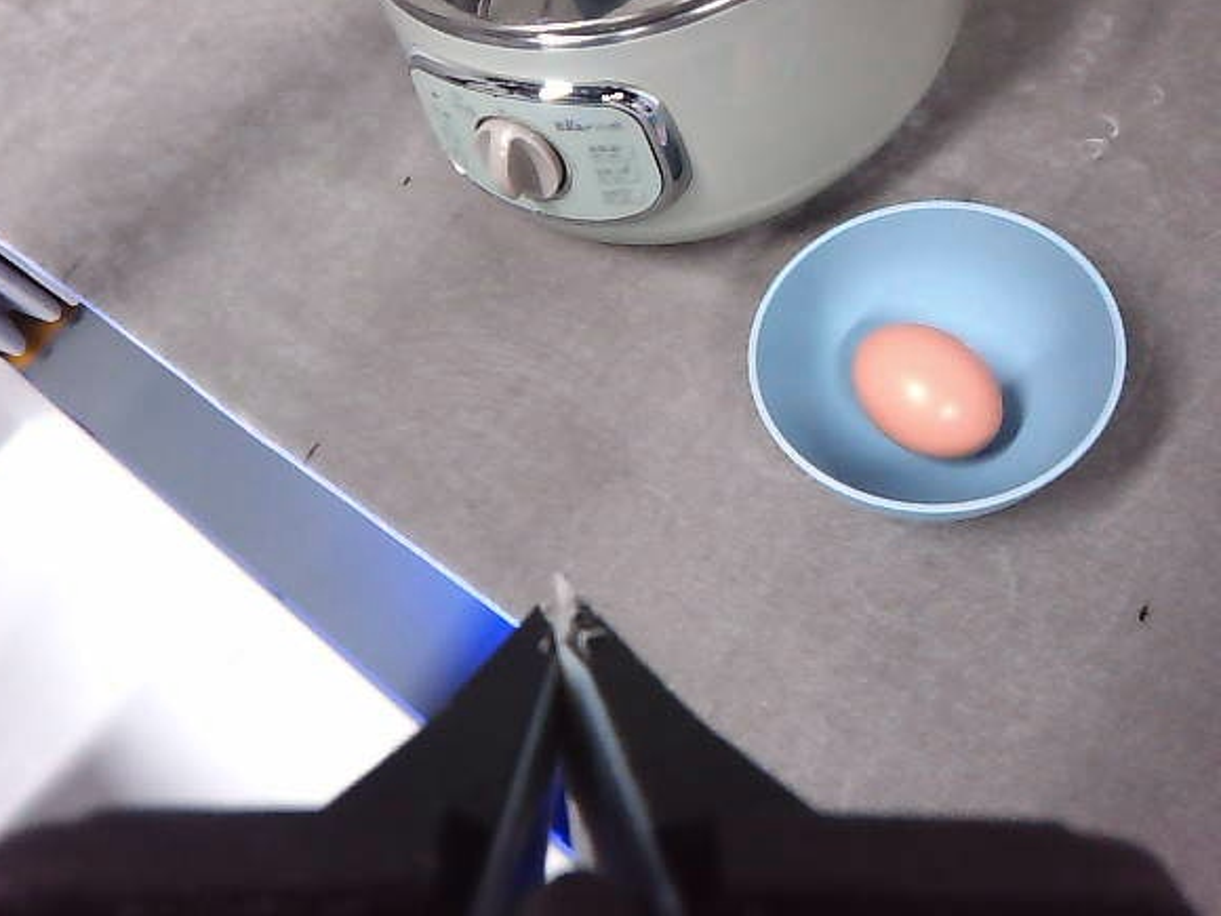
To fit around the brownish-orange egg, the fingers should spread 4.1cm.
In real life, the brownish-orange egg is about 5.8cm long.
Taking depth into account, the plate at (1053, 289) and the brownish-orange egg at (927, 388) are 5.5cm apart.
